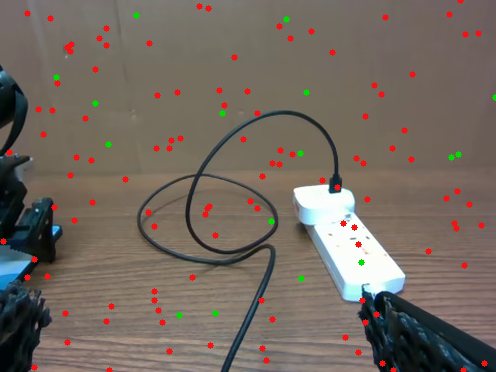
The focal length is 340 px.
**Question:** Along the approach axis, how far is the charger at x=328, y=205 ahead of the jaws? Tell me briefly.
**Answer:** Something like 11.2 inches.

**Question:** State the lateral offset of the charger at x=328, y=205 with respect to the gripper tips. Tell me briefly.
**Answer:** Probably 5.5 inches to the right.

